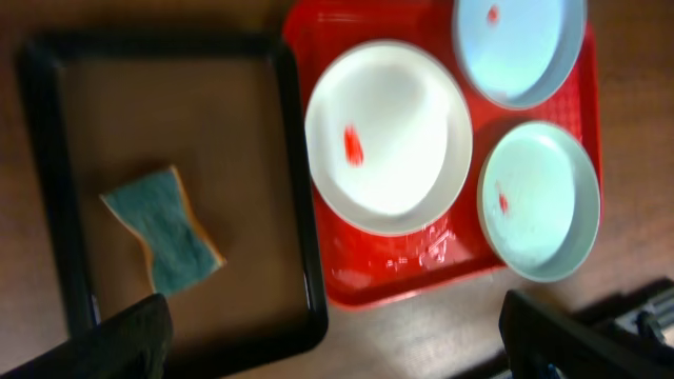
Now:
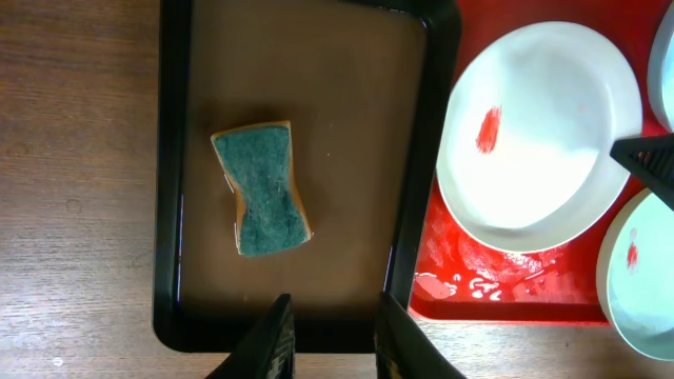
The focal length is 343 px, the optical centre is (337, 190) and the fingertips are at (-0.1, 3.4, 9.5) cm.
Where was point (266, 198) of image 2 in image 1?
[168, 238]
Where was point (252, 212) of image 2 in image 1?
[158, 253]
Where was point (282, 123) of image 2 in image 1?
[166, 168]
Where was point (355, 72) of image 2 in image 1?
[222, 112]
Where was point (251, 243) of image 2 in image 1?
[164, 283]
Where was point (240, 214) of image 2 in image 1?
[149, 258]
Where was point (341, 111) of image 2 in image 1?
[220, 147]
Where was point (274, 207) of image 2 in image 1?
[177, 244]
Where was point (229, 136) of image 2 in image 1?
[117, 192]
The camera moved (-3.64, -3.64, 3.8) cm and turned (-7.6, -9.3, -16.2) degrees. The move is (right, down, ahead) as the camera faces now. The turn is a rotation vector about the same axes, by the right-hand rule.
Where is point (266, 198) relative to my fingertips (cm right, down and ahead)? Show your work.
In image 1: (168, 238)
Lens distortion: small
Without the rotation = (168, 238) rotated by (7.6, 9.3, 16.2) degrees = (232, 153)
Parallax in y = 153 - 198 = -45 px
Pixels from centre = 153 - 190 = -37 px
Depth = (focal length * move down - pixels from centre * move ahead) / parallax = (343 * (-3.64) - (-37) * 3.8) / (-45) = (-1248.52 - (-140.6)) / (-45) = -1107.92 / (-45) = 24.6 cm
Right of the camera = (x - centre x) * depth / focal length = (266 - 337) * 24.6 / 343 = -5.1 cm
Down from the camera = (y - centre y) * depth / focal length = (198 - 190) * 24.6 / 343 = 0.6 cm
Offset = (right, down, depth) - fingertips = (-5.1, 0.6, 24.6) - (-0.1, 3.4, 9.5) = (-5.0, -2.8, 15.1) cm
Between the fingers? no
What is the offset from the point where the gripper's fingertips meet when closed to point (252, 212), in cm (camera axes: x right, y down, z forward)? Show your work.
In image 1: (158, 253)
Lens distortion: small
Without the rotation = (158, 253) rotated by (7.6, 9.3, 16.2) degrees = (221, 164)
Parallax in y = 164 - 212 = -48 px
Pixels from centre = 164 - 190 = -26 px
Depth = (focal length * move down - pixels from centre * move ahead) / parallax = (343 * (-3.64) - (-26) * 3.8) / (-48) = (-1248.52 - (-98.8)) / (-48) = -1149.72 / (-48) = 24.0 cm
Right of the camera = (x - centre x) * depth / focal length = (252 - 337) * 24.0 / 343 = -5.9 cm
Down from the camera = (y - centre y) * depth / focal length = (212 - 190) * 24.0 / 343 = 1.5 cm
Offset = (right, down, depth) - fingertips = (-5.9, 1.5, 24.0) - (-0.1, 3.4, 9.5) = (-5.8, -1.9, 14.5) cm
Between the fingers? no
